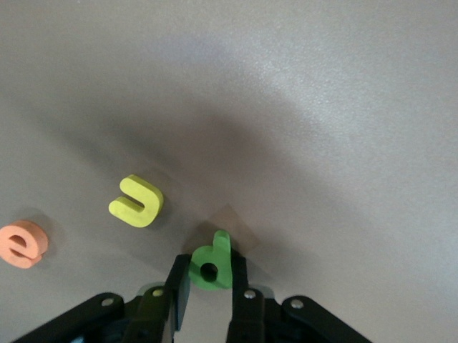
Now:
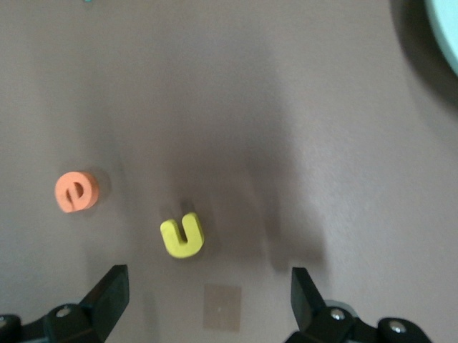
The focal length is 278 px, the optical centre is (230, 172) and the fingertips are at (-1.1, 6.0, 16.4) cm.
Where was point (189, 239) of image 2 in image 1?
[144, 201]
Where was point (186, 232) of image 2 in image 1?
[136, 198]
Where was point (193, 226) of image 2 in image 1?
[136, 187]
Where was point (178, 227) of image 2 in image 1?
[128, 199]
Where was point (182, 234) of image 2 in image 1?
[135, 201]
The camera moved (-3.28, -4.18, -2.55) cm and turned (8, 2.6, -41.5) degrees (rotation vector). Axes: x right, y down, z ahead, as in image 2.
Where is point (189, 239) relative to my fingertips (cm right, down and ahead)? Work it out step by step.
Same point in image 1: (144, 201)
Lens distortion: small
Corrected for the turn = (144, 201) rotated by (-8, -2.6, 41.5) degrees = (119, 167)
Disparity in y = 167 − 239 = -72 px
Pixels from centre = 167 − 172 = -5 px
Depth = (focal length × move down − pixels from centre × move ahead) / disparity = (278 × (-4.18) − (-5) × (-2.55)) / (-72) = (-1162.04 − 12.75) / (-72) = -1174.79 / (-72) = 16.3 cm
Right of the camera = (x − centre x) × depth / focal length = (189 − 230) × 16.3 / 278 = -2.4 cm
Down from the camera = (y − centre y) × depth / focal length = (239 − 172) × 16.3 / 278 = 3.9 cm
Offset = (right, down, depth) − fingertips = (-2.4, 3.9, 16.3) − (-1.1, 6.0, 16.4) = (-1.3, -2.1, -0.1) cm
Between the fingers? no
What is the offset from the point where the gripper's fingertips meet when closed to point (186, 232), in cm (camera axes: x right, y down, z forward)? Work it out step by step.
Same point in image 1: (136, 198)
Lens distortion: small
Corrected for the turn = (136, 198) rotated by (-8, -2.6, 41.5) degrees = (115, 160)
Disparity in y = 160 − 232 = -72 px
Pixels from centre = 160 − 172 = -12 px
Depth = (focal length × move down − pixels from centre × move ahead) / disparity = (278 × (-4.18) − (-12) × (-2.55)) / (-72) = (-1162.04 − 30.6) / (-72) = -1192.64 / (-72) = 16.6 cm
Right of the camera = (x − centre x) × depth / focal length = (186 − 230) × 16.6 / 278 = -2.6 cm
Down from the camera = (y − centre y) × depth / focal length = (232 − 172) × 16.6 / 278 = 3.6 cm
Offset = (right, down, depth) − fingertips = (-2.6, 3.6, 16.6) − (-1.1, 6.0, 16.4) = (-1.5, -2.4, 0.2) cm
Between the fingers? no
